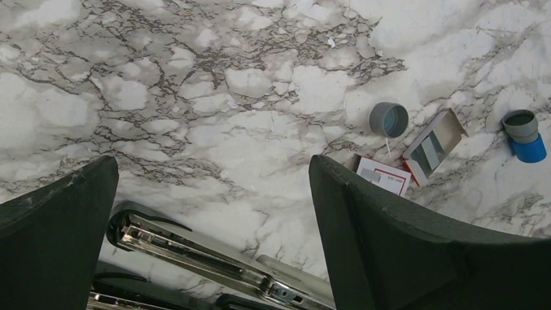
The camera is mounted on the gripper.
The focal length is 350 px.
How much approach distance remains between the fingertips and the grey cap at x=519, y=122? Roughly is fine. In the pointing direction, the distance still to close between the jaws and the grey cap at x=519, y=122 is 16 centimeters.
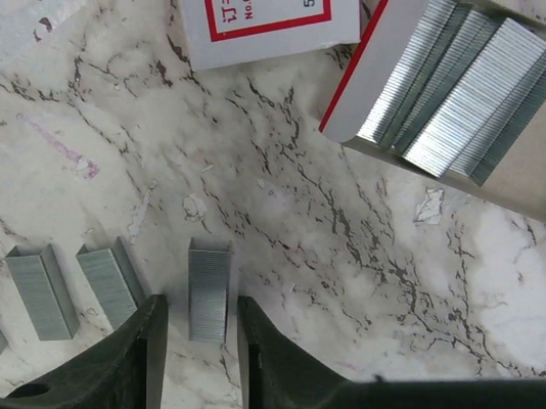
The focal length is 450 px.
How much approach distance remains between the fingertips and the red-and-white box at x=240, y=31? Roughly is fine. In the pointing direction, the distance still to close between the jaws and the red-and-white box at x=240, y=31 is 2 centimeters.
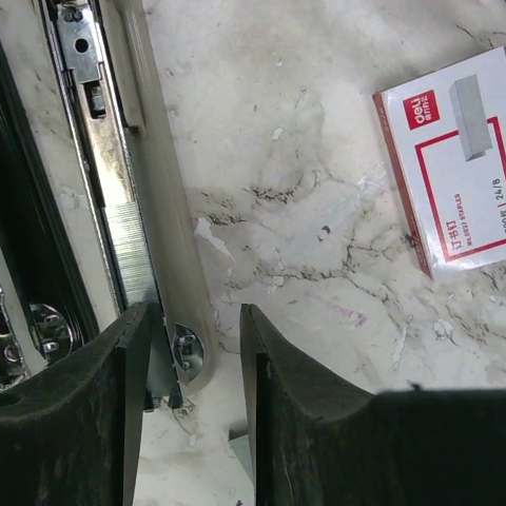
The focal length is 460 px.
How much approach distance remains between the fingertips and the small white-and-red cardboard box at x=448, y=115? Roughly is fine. In the pointing direction, the distance still to close between the jaws and the small white-and-red cardboard box at x=448, y=115 is 5 centimeters.
